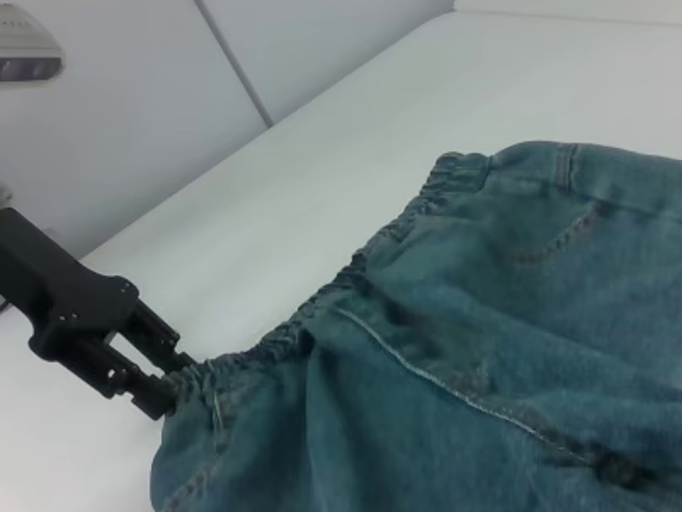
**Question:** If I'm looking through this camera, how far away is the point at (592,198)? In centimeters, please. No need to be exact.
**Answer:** I'd say 57 centimeters.

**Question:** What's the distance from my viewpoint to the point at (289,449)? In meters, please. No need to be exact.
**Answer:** Approximately 0.52 meters.

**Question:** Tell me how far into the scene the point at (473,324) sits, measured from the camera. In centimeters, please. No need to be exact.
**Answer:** Roughly 53 centimeters from the viewpoint.

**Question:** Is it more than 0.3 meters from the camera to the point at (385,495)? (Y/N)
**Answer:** Y

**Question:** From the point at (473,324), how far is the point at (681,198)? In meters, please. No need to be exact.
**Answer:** That's roughly 0.12 meters.

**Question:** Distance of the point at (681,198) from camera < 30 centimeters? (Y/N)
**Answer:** N

